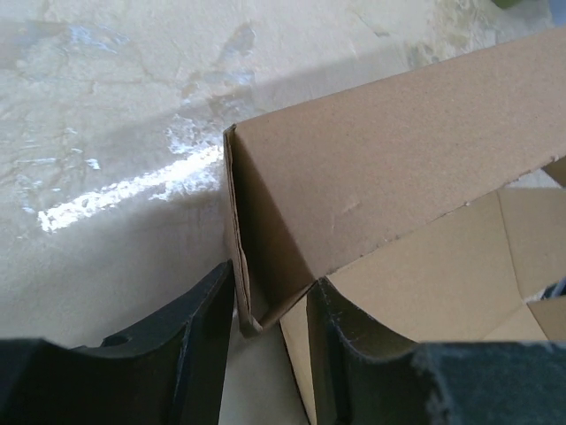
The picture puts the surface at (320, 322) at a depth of 96 mm.
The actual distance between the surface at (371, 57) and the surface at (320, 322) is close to 228 mm.
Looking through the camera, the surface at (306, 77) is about 221 mm away.
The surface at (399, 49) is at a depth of 280 mm.
